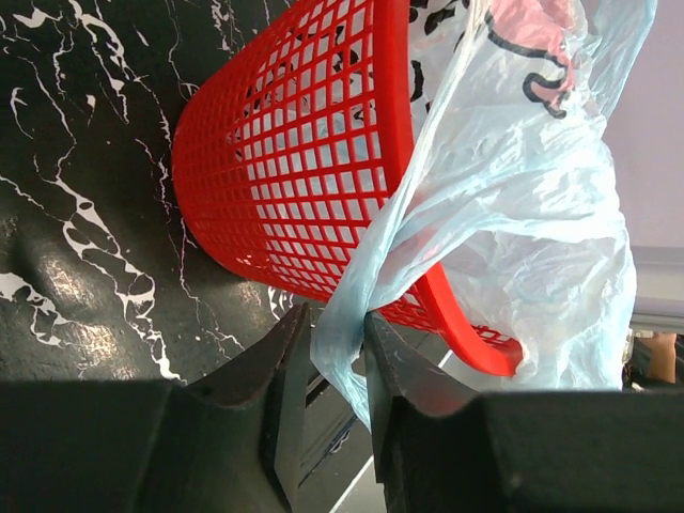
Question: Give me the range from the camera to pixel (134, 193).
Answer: 27.9 centimeters

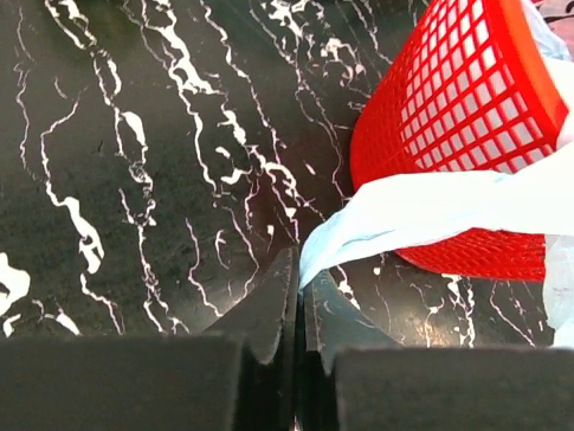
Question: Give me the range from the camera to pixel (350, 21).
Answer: 40.9 centimeters

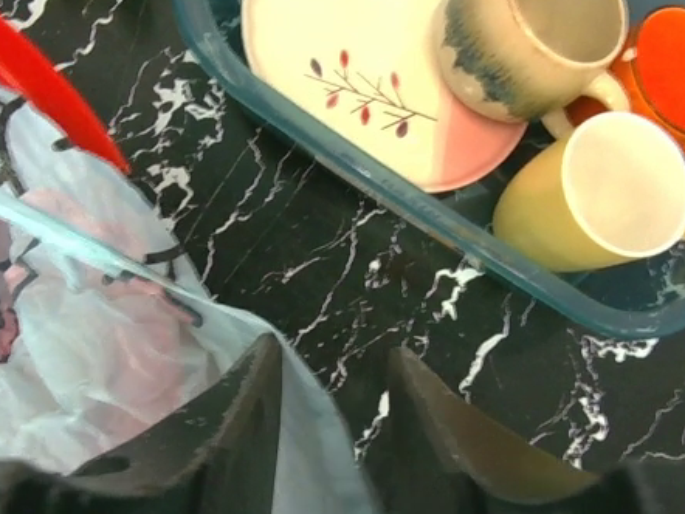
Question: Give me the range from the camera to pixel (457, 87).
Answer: 38.8 centimeters

